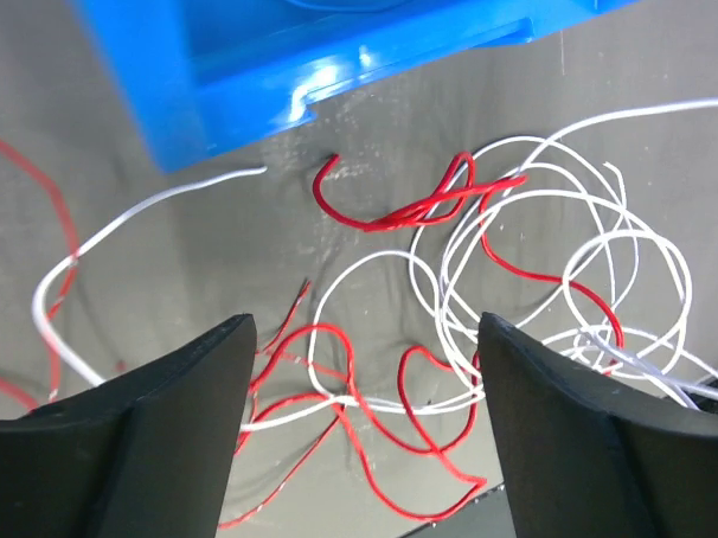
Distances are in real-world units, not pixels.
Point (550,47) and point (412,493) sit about 256 millimeters from each other.
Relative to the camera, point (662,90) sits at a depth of 254 millimeters.
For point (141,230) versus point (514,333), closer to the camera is point (514,333).
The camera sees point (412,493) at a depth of 282 millimeters.
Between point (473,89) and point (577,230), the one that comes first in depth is point (473,89).
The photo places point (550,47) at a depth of 210 millimeters.
